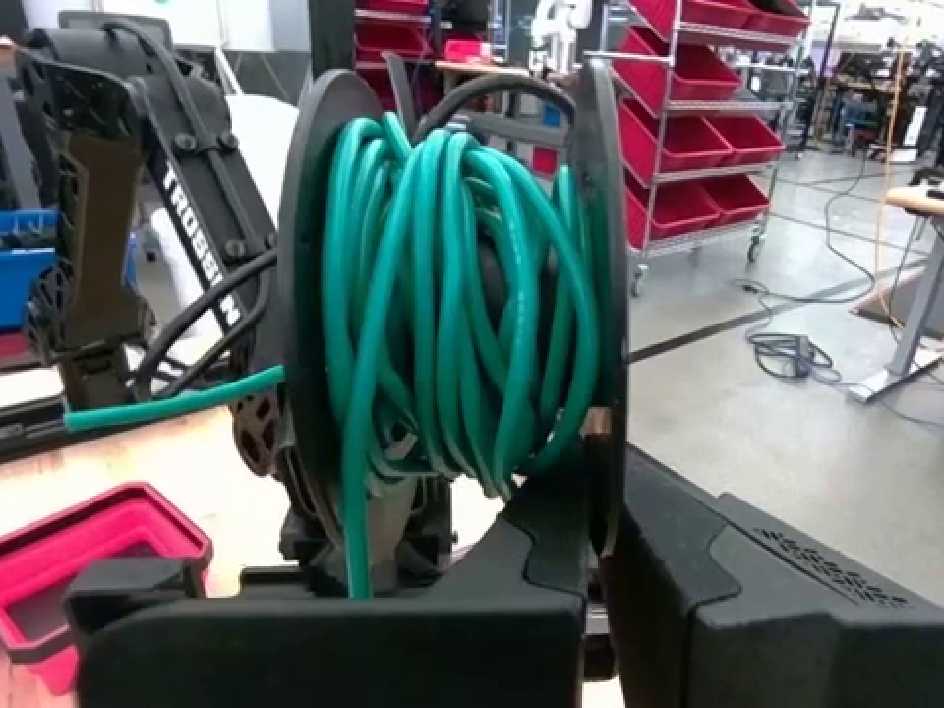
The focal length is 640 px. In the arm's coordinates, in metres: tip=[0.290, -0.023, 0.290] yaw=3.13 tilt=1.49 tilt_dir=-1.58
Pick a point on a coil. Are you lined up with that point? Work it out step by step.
Coil: at (461, 295)
Spot straight below the gripper: (593, 465)
Error right in the image ≈ -0.021 m
Error up in the image ≈ -0.006 m (as if seen from straight overhead; perspective puts the point's pixel above the landing spot)
Image right, in the arm's axes = (cos(yaw), sin(yaw)) = (cos(3.13), sin(3.13)) = (-1.000, 0.012)
Image up, in the arm's axes = (-sin(yaw), cos(yaw)) = (-0.012, -1.000)
Move = error right * image right + error up * image up = -0.021 * (-1.000, 0.012) + (-0.006) * (-0.012, -1.000) = (0.021, 0.006) m
Goal = tip + move = (0.290, -0.023) + (0.021, 0.006) = (0.311, -0.017) m
Length of the move = sqrt(0.021^2 + 0.006^2) = 0.022 m
Lined up (within 0.02 m)? 0.022 >= 0.02, so no
